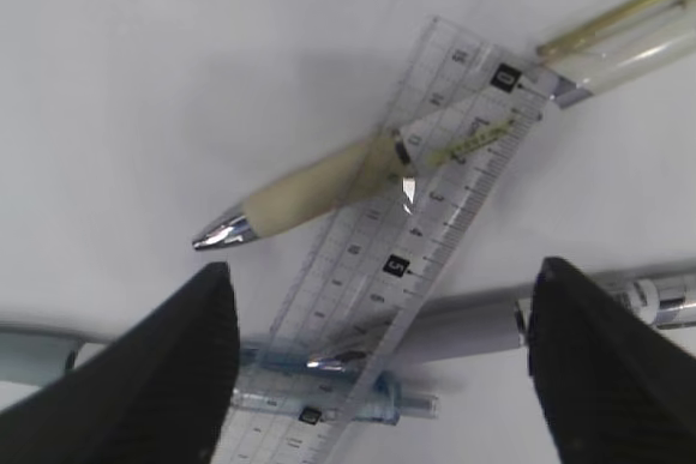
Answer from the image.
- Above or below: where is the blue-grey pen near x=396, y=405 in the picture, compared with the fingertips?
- Below
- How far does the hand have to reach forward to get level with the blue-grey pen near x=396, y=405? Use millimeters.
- About 15 mm
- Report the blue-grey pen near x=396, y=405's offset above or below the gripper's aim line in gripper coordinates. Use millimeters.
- Down by 52 mm
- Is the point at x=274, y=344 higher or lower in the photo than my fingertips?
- Lower
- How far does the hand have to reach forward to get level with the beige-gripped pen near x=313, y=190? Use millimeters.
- About 17 mm
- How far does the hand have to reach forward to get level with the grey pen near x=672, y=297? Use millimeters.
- About 18 mm
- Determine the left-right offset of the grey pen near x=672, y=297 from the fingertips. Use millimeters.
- Right by 73 mm
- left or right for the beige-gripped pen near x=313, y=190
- Left
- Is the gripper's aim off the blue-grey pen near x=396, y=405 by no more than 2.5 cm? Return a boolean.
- False
